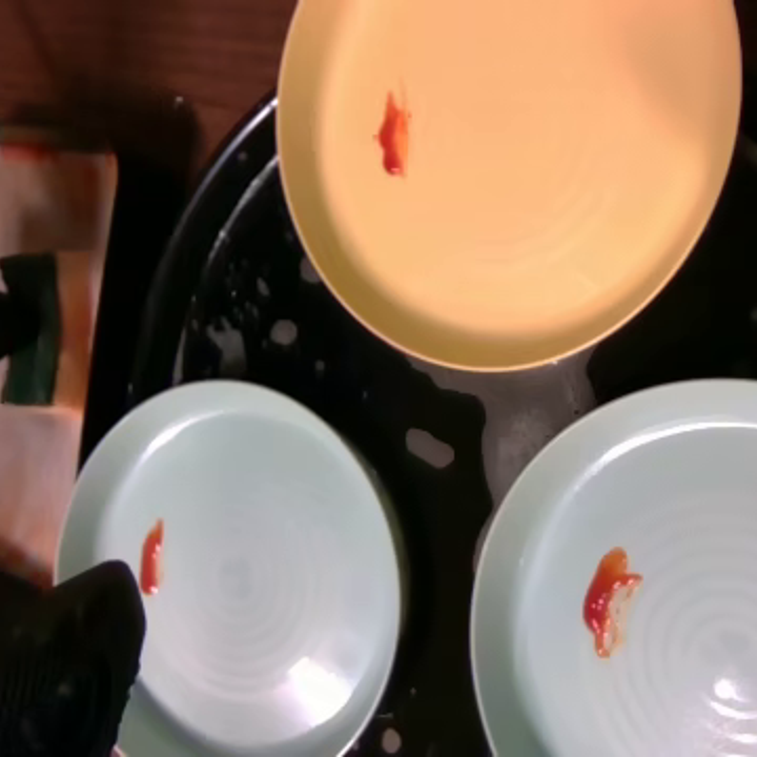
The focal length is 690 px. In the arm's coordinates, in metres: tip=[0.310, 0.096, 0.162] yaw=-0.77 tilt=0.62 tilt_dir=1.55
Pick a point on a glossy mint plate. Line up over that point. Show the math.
Glossy mint plate: at (753, 484)
Going straight down, the gripper lands at: (669, 482)
Offset right in the image: about 0.027 m
Offset up in the image: about 0.001 m
Image right, in the arm's axes = (cos(yaw), sin(yaw)) = (cos(-0.77), sin(-0.77)) = (0.718, -0.696)
Image up, in the arm's axes = (-sin(yaw), cos(yaw)) = (0.696, 0.718)
Move = offset right * image right + offset up * image up = 0.027 * (0.718, -0.696) + 0.001 * (0.696, 0.718) = (0.020, -0.018) m
Goal = tip + move = (0.310, 0.096) + (0.020, -0.018) = (0.330, 0.078) m
Length of the move = sqrt(0.020^2 + (-0.018)^2) = 0.027 m
Lined up already (within 0.02 m)? 0.027 >= 0.02, so no
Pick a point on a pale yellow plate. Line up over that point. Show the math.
Pale yellow plate: at (490, 255)
Going straight down, the gripper lands at: (669, 482)
Offset right in the image: about -0.068 m
Offset up in the image: about 0.083 m
Image right, in the arm's axes = (cos(yaw), sin(yaw)) = (cos(-0.77), sin(-0.77)) = (0.718, -0.696)
Image up, in the arm's axes = (-sin(yaw), cos(yaw)) = (0.696, 0.718)
Move = offset right * image right + offset up * image up = -0.068 * (0.718, -0.696) + 0.083 * (0.696, 0.718) = (0.009, 0.107) m
Goal = tip + move = (0.310, 0.096) + (0.009, 0.107) = (0.319, 0.203) m
Length of the move = sqrt(0.009^2 + 0.107^2) = 0.107 m
Lined up already (within 0.02 m)? 0.107 >= 0.02, so no
